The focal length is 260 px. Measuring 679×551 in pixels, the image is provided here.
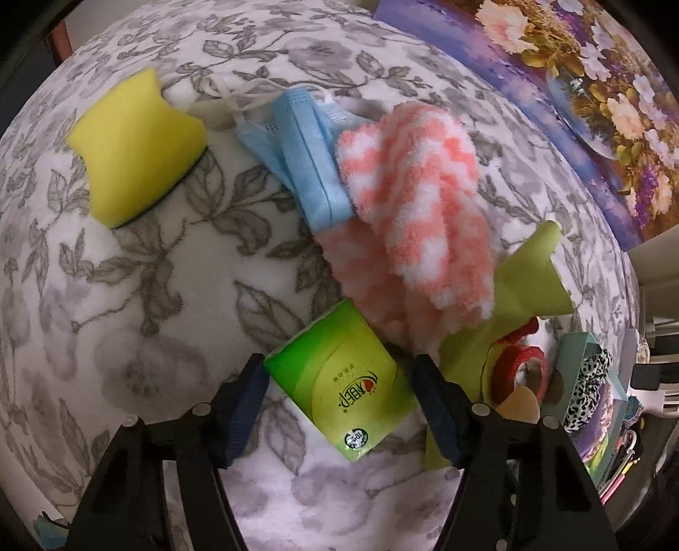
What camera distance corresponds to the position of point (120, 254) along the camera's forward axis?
11.0cm

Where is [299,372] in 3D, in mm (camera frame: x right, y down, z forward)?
(-16, 33, 102)

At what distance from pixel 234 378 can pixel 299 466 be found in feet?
0.198

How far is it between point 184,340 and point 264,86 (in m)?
0.183

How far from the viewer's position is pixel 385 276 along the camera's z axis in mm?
133

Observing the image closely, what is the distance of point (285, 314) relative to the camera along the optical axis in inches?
5.06

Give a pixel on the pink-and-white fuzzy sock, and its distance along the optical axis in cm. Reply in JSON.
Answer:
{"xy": [420, 199], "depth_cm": 9.2}

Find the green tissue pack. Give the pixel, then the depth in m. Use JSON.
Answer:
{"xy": [344, 382], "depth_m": 0.105}

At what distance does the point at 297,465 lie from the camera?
117mm

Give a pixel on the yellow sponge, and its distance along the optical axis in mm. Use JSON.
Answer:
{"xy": [136, 148], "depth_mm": 90}

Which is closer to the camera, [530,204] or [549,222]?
[549,222]

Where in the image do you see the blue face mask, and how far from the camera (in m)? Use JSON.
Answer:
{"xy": [306, 161], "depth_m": 0.112}

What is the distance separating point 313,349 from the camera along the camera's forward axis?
10.4 centimetres

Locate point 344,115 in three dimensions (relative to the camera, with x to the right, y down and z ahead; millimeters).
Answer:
(4, -106, 131)

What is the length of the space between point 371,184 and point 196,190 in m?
0.098

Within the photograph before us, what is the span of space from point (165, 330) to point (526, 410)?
0.654ft

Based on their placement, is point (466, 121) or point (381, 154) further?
point (466, 121)

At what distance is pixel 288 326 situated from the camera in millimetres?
128

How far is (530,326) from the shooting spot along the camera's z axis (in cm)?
11.4

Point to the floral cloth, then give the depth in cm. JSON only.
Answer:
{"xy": [140, 297], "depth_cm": 11.1}

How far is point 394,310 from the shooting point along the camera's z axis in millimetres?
130

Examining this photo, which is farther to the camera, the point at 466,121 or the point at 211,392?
the point at 466,121
